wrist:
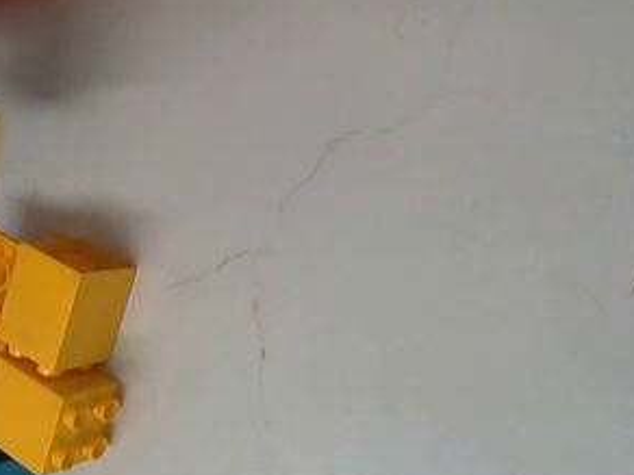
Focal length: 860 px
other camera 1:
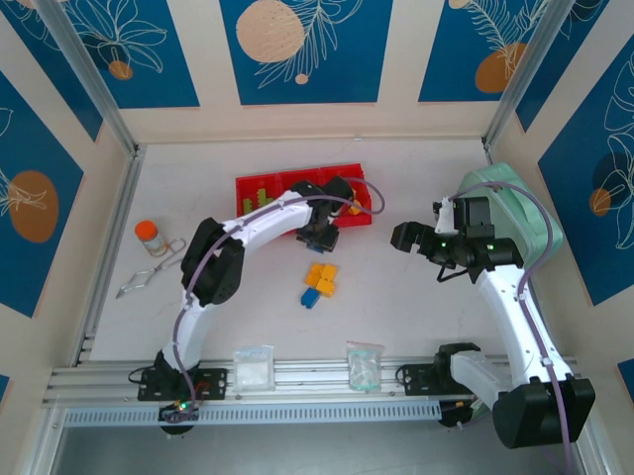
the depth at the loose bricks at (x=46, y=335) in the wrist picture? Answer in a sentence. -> The loose bricks at (x=46, y=335) in the wrist picture sits 30.4 centimeters from the camera.
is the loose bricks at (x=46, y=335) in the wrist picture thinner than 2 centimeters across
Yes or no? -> no
